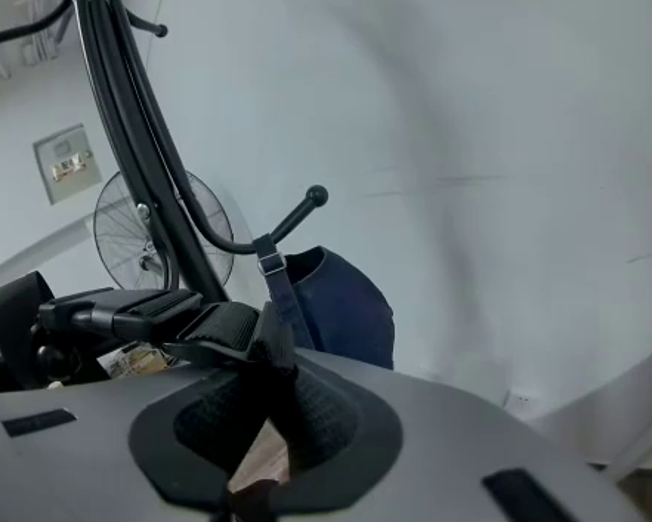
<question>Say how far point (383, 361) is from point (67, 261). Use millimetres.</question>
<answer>2357</answer>
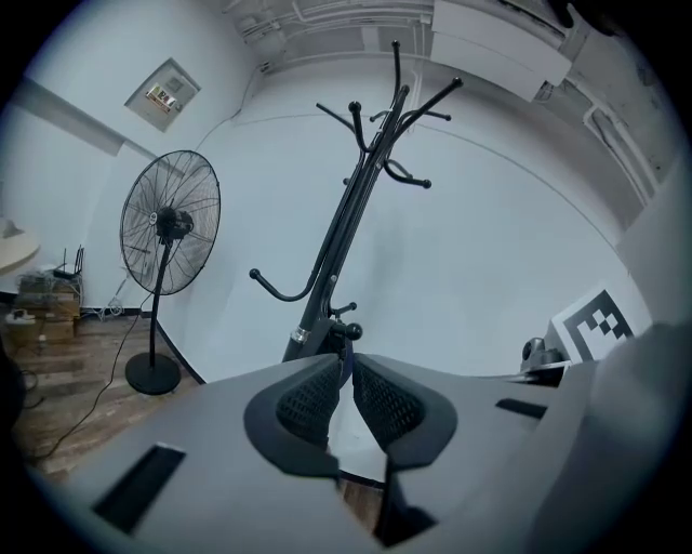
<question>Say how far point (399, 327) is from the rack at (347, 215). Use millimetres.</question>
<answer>587</answer>
